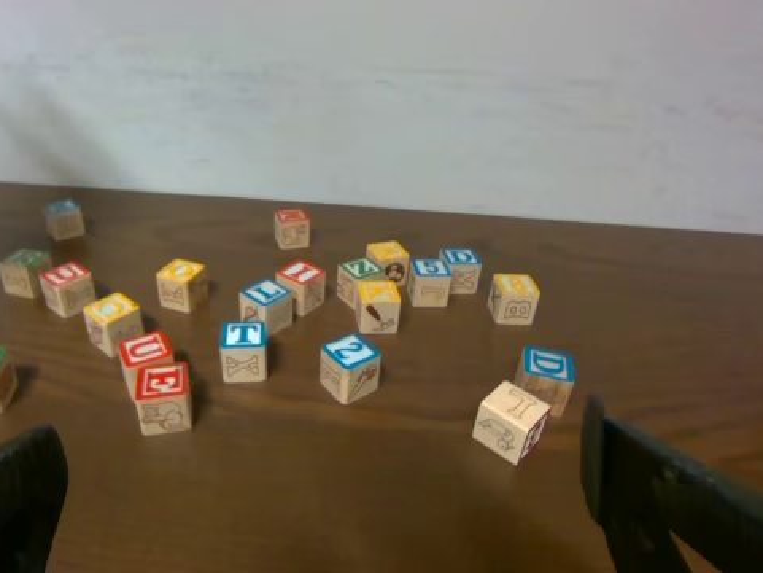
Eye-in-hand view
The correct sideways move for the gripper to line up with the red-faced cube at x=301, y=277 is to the left.
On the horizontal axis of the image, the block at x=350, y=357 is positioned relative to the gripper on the right.
